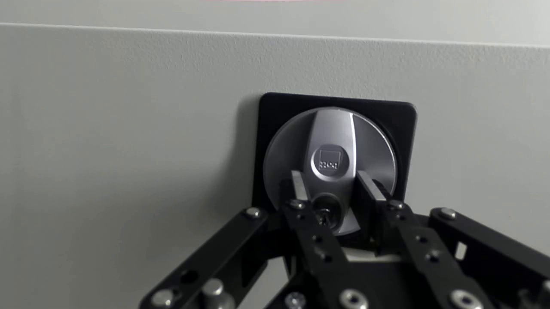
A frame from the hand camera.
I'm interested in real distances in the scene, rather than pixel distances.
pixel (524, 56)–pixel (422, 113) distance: 72 millimetres
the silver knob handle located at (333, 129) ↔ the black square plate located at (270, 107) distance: 45 millimetres
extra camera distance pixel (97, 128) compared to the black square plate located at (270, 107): 42 millimetres
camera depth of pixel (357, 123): 172 millimetres
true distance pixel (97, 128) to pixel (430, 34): 265 millimetres
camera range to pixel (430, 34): 219 millimetres
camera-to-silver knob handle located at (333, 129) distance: 170 millimetres
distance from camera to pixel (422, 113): 198 millimetres
